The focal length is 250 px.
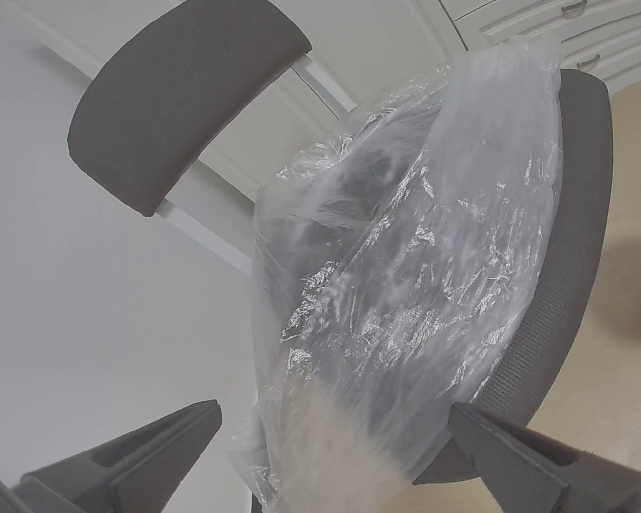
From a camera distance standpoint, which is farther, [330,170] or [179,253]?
[179,253]

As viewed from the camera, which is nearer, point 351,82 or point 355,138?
point 355,138

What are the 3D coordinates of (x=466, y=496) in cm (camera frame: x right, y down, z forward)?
(27.3, 44.3, 30.1)

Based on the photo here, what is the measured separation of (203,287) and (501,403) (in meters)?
0.849

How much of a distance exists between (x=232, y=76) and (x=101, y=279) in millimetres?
594

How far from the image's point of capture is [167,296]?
67.7cm

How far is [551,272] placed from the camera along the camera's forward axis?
0.099m

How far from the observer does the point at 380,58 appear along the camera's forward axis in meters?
0.544

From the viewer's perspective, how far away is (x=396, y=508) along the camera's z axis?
0.363 m

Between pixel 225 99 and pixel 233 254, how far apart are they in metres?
0.227

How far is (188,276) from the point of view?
76.6 centimetres

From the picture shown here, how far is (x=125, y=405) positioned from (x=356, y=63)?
3.270 feet

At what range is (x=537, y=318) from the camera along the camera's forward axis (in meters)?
0.094

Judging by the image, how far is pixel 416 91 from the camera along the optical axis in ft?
0.762

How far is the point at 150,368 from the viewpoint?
1.759ft

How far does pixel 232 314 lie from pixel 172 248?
30.0 cm

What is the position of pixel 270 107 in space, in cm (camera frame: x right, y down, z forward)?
(-13.9, -41.2, 64.3)

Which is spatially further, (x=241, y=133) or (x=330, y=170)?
(x=241, y=133)

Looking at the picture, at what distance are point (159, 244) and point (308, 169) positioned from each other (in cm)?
67.7

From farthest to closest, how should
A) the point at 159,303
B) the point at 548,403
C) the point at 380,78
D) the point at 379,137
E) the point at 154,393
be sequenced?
the point at 159,303
the point at 380,78
the point at 154,393
the point at 548,403
the point at 379,137

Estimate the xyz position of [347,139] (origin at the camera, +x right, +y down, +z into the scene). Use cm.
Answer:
(3.0, -13.6, 28.1)

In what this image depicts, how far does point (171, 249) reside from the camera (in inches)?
30.10

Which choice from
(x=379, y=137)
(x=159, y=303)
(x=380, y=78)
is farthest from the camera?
(x=159, y=303)
